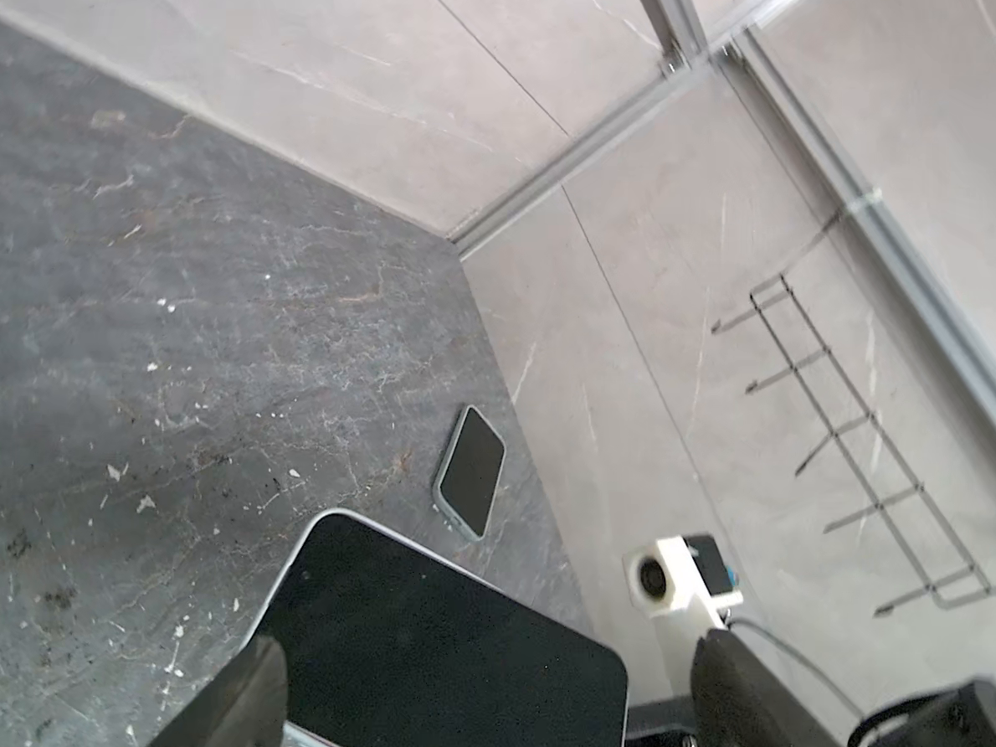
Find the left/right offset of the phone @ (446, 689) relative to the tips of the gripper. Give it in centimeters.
left by 1.6 cm
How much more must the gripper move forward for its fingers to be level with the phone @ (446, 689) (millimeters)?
73 mm
